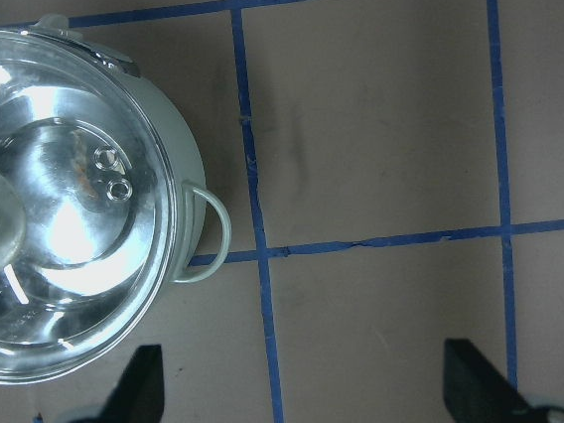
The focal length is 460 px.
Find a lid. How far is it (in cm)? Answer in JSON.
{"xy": [47, 205], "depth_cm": 40.3}
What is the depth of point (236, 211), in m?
0.443
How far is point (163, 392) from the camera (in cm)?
14.5
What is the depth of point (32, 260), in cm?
39.9
